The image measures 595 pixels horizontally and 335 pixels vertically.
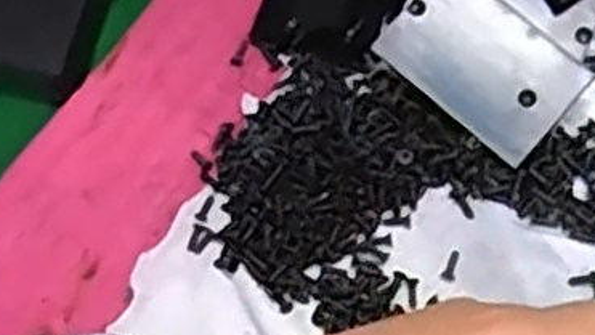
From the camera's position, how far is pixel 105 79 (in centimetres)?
32.9

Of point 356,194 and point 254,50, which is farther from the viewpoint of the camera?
point 254,50

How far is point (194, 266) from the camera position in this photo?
29.6cm

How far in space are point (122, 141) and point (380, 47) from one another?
8.4 cm

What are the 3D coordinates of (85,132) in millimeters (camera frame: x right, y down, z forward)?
(-65, -11, 321)

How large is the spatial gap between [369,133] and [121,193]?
76 millimetres

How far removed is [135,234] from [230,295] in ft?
0.117

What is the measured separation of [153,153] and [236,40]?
46 millimetres

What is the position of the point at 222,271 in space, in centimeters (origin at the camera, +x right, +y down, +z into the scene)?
(-2.1, 3.0, 29.3)

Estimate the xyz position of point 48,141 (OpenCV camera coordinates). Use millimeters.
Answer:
(-76, -8, 321)

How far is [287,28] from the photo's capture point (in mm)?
322

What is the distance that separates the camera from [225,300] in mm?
291

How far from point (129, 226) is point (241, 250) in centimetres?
3.7

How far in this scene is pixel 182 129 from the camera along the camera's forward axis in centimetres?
32.1

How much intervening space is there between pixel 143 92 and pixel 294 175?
0.062 meters

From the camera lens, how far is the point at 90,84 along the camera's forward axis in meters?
0.329

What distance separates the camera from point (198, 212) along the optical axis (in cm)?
30.3

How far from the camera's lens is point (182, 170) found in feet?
1.026

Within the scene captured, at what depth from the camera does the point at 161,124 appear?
0.322 m
